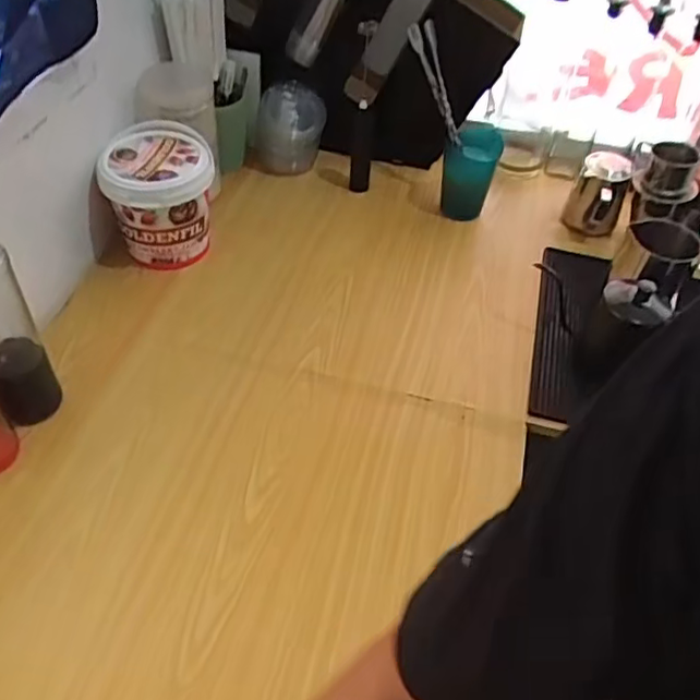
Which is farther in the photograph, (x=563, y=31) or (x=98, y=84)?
(x=563, y=31)

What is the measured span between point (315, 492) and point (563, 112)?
72.5 cm

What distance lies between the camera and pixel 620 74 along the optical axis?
979 millimetres

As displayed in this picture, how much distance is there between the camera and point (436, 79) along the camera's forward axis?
0.855 meters

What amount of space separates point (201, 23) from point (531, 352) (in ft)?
1.908

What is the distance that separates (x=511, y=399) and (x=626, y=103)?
0.549 m

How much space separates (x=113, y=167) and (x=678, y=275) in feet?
2.141

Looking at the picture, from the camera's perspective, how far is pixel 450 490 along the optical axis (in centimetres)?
66.6

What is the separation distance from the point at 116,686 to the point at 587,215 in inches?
31.05

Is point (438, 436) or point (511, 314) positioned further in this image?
point (511, 314)

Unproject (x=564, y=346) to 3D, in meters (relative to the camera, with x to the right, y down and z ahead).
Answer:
(0.237, -0.004, 0.737)

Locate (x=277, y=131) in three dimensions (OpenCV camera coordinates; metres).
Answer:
(-0.101, -0.305, 0.931)

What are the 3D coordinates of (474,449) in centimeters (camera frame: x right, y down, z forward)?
(12.9, 10.3, 69.1)

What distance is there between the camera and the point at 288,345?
31.28 inches

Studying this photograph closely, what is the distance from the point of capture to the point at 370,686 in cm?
35.5

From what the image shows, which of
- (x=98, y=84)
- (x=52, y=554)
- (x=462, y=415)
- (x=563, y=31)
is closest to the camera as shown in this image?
(x=52, y=554)

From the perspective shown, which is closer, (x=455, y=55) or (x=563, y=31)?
(x=455, y=55)

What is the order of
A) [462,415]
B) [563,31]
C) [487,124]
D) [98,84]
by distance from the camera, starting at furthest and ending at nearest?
[487,124], [563,31], [98,84], [462,415]

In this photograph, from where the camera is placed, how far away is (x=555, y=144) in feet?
3.373

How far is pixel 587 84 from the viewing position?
1002 millimetres

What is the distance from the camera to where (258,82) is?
0.955 metres

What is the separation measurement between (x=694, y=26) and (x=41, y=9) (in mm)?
804

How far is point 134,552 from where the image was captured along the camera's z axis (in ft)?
2.059
